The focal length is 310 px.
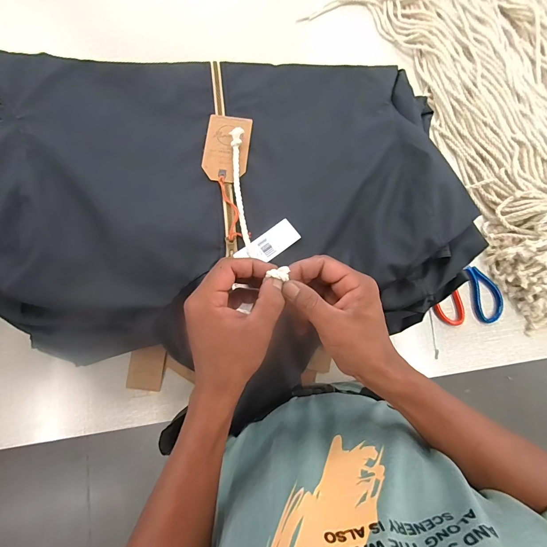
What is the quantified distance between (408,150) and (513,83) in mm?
417

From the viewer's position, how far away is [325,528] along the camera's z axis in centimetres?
18.7

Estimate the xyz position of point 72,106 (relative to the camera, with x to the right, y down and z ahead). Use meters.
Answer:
(-0.255, -0.213, 0.397)

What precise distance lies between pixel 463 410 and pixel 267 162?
0.355 m

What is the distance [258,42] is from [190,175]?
1.605ft

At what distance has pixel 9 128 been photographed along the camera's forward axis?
0.381 meters

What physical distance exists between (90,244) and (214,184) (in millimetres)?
165

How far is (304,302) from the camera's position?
27.3cm

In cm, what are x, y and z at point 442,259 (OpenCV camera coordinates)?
(21.3, -1.7, 39.2)

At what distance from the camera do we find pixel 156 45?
0.762 m

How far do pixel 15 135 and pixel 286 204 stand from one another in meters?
0.338

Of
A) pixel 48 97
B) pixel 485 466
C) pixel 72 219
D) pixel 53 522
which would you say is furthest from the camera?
pixel 53 522

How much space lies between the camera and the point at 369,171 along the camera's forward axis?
413 millimetres

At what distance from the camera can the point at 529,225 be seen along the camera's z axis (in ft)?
1.846

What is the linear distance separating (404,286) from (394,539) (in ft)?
0.875

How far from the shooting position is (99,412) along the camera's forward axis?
0.521 m

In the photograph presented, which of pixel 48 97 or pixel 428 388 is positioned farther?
pixel 48 97

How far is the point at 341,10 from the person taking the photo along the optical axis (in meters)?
0.698

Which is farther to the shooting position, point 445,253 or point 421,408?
point 445,253

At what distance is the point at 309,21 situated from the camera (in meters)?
0.690

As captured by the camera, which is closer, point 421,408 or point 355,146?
point 421,408

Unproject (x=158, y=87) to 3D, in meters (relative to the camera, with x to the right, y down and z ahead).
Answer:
(-0.158, -0.256, 0.429)

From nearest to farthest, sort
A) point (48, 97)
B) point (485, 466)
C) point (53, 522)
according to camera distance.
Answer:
point (485, 466)
point (48, 97)
point (53, 522)
